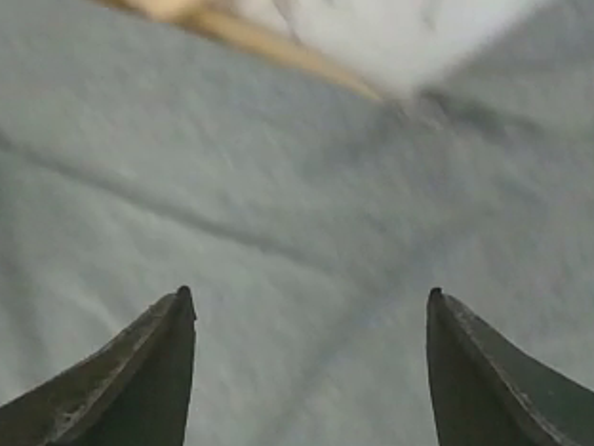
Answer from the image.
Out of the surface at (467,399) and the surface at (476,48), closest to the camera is the surface at (467,399).
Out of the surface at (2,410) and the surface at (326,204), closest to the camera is the surface at (2,410).
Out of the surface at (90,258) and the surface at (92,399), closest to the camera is the surface at (92,399).
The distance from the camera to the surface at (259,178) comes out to 38cm.
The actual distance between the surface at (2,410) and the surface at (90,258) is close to 32cm.
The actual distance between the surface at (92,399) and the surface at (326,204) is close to 29cm.
